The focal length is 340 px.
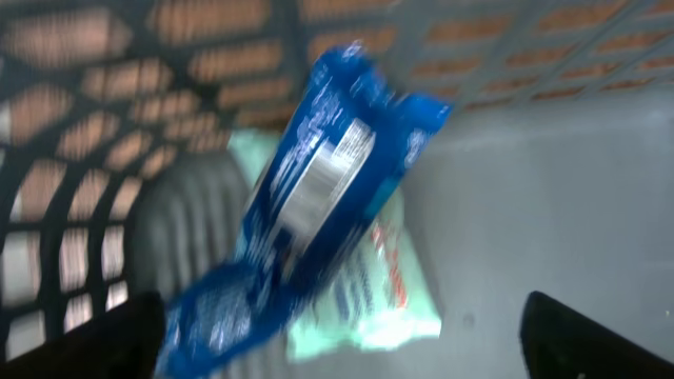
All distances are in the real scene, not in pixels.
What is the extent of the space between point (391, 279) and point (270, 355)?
8.2 centimetres

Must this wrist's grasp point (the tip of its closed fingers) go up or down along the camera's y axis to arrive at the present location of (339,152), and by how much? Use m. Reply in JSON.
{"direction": "up", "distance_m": 0.048}

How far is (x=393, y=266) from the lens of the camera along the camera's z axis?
18.0 centimetres

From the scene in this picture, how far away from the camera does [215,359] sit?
0.534 ft

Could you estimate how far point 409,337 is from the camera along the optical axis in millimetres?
183

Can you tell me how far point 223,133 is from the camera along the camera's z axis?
0.559 ft

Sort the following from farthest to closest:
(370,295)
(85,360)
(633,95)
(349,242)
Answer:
1. (633,95)
2. (370,295)
3. (349,242)
4. (85,360)

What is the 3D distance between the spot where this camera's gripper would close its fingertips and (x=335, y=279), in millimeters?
76

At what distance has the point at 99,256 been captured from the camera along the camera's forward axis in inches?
6.59

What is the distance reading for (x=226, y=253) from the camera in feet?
0.636

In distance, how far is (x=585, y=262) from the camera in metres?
0.200

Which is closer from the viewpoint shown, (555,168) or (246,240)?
(246,240)

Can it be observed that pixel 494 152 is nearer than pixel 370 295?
No

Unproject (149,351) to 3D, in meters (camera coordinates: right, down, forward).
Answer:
(-0.047, 0.040, 0.084)

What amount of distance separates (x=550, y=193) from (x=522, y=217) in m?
0.022

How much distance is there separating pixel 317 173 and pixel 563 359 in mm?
92

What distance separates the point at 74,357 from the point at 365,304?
129 millimetres

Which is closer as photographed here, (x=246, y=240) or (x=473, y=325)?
(x=246, y=240)

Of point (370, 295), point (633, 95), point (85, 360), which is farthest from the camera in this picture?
point (633, 95)

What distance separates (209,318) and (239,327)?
0.016 meters

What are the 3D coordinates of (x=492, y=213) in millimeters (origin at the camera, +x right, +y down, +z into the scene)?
(91, 13, 202)

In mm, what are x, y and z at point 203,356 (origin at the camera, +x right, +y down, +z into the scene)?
(-64, 79, 161)

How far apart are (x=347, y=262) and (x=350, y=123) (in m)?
0.078

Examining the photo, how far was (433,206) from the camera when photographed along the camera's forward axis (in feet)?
0.661

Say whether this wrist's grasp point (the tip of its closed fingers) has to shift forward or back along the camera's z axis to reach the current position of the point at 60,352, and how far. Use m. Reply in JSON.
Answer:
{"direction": "back", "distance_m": 0.035}

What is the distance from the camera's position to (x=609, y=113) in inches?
7.89

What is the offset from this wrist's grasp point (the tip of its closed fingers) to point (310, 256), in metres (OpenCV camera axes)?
(-0.011, -0.005, 0.052)
